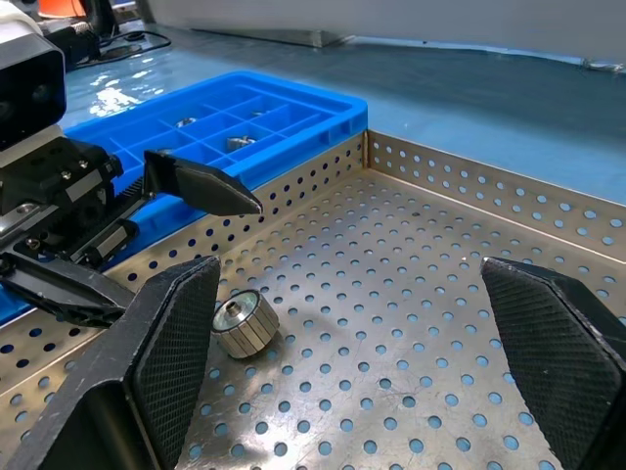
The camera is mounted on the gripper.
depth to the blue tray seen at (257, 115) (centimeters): 42.2
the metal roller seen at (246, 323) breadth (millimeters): 33
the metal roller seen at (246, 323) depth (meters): 0.208
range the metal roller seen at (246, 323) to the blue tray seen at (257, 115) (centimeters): 28.1
